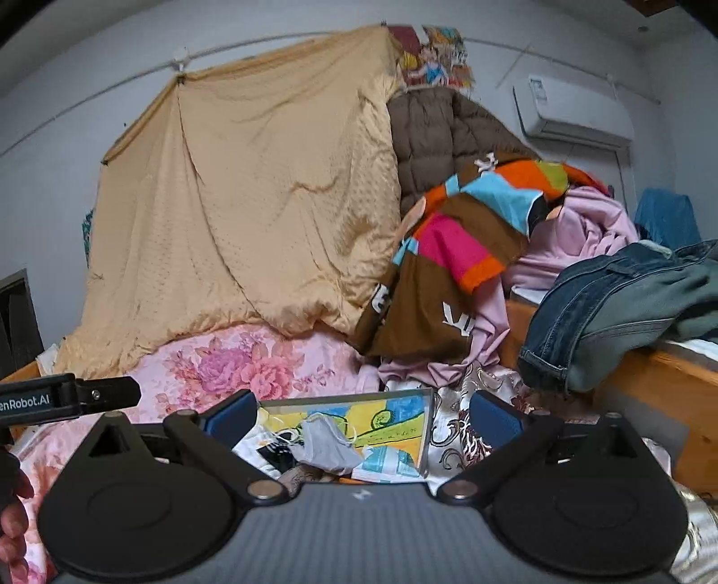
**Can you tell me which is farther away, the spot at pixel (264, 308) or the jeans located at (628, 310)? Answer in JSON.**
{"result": "spot at pixel (264, 308)"}

